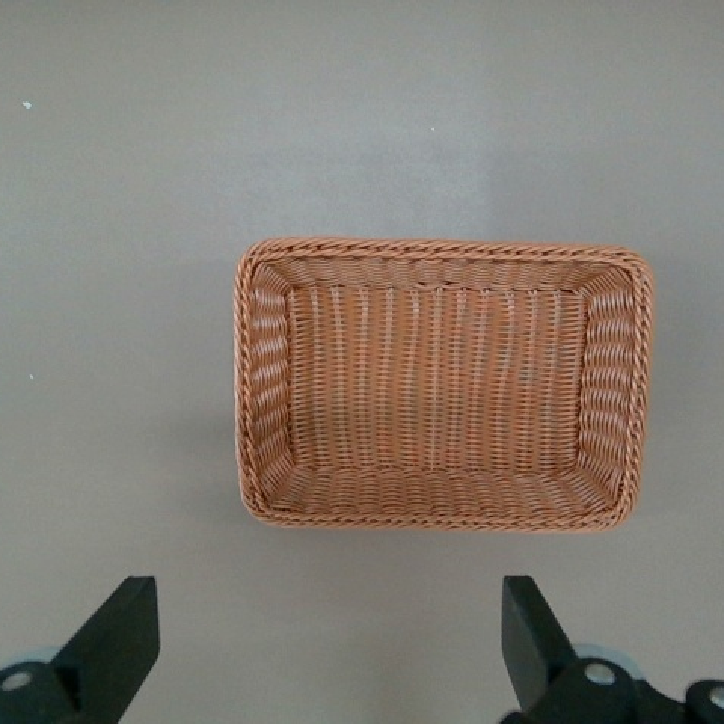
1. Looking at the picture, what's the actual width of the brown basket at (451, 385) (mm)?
239 mm
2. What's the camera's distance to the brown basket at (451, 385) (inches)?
21.3 in
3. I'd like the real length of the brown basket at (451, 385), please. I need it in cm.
33.7 cm
